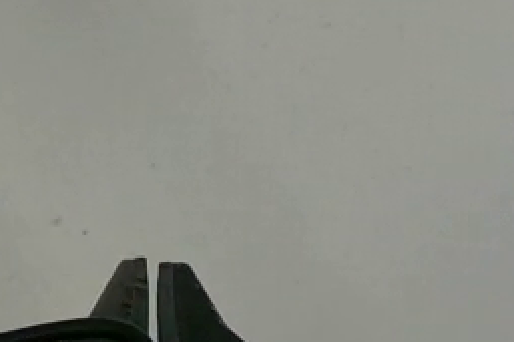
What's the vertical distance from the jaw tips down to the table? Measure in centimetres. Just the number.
28.9

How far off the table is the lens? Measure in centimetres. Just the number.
42.8

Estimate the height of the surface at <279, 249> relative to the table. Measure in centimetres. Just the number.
0.0

